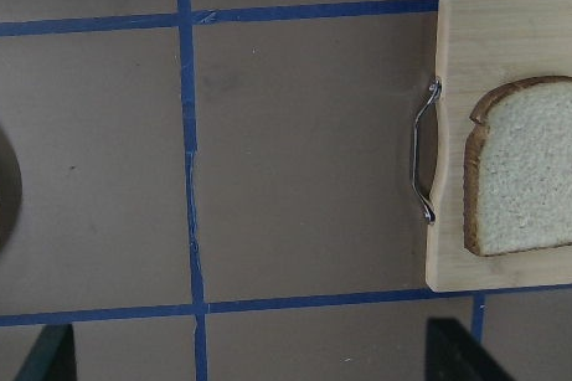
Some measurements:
Query: I need to line up with the bread at pixel <530, 186>. How far sideways? Tell me briefly.
Result: Around 23.4 centimeters right.
Query: Approach-axis distance from fingertips to the bread at pixel <530, 186>, please. Tell me briefly.
Result: 27.5 centimeters.
